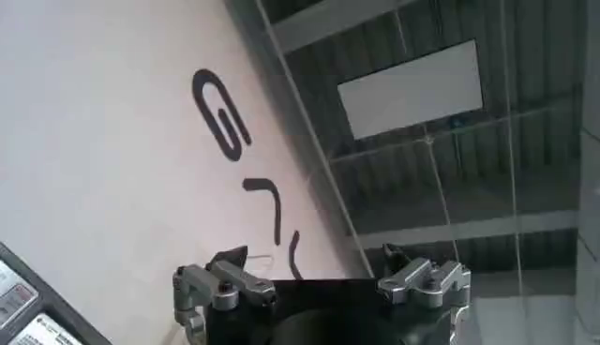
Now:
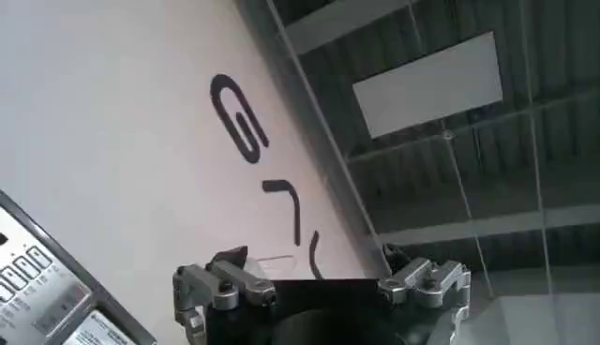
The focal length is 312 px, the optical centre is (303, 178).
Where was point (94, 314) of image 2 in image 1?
[40, 318]
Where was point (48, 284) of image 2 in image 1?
out of view
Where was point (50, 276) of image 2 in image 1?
out of view
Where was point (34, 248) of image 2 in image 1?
out of view
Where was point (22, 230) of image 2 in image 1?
out of view
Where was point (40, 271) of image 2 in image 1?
out of view
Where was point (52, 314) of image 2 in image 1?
out of view
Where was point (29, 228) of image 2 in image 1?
out of view
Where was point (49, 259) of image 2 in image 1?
out of view
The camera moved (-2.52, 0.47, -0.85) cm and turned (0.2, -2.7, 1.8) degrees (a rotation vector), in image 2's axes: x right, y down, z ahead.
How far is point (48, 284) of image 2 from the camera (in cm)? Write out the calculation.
Same point in image 1: out of view, so can't triangulate
Depth by eye ~ 36.2 cm
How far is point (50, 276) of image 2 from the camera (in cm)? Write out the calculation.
Same point in image 1: out of view, so can't triangulate
Depth by eye ~ 36.5 cm
